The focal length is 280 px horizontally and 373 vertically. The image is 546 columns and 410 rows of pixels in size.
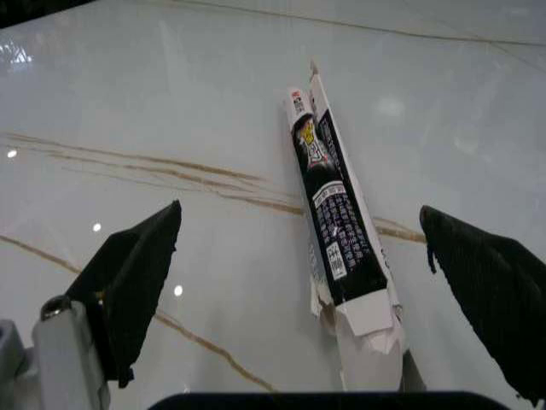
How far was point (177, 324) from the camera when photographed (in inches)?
5.39

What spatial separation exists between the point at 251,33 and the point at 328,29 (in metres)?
0.110

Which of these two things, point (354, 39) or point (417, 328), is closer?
point (417, 328)

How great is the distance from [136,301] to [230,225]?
9.6cm

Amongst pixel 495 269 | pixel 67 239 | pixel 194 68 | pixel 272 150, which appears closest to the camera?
pixel 495 269

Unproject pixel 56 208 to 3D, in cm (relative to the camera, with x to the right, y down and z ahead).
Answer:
(-15.0, 0.2, 19.2)

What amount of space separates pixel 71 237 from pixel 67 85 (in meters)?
0.211

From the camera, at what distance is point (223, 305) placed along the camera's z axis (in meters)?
0.142

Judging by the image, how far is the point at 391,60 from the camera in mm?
316

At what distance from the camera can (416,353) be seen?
4.81 inches

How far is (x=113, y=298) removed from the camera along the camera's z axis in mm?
71

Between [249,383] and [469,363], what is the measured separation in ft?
0.315

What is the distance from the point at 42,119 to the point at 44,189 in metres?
0.102

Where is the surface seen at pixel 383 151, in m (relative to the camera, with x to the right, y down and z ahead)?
(0.087, -0.031, 0.213)

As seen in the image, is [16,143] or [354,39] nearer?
[16,143]

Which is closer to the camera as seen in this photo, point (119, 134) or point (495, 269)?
point (495, 269)

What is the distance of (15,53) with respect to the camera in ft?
1.280

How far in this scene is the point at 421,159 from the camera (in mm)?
205

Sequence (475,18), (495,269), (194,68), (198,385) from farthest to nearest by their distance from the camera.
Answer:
(475,18) → (194,68) → (198,385) → (495,269)

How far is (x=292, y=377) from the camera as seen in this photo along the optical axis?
0.120 m

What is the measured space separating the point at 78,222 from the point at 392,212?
0.675 ft

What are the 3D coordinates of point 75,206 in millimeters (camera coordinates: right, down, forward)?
(-137, 1, 193)

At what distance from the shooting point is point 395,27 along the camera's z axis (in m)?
0.378
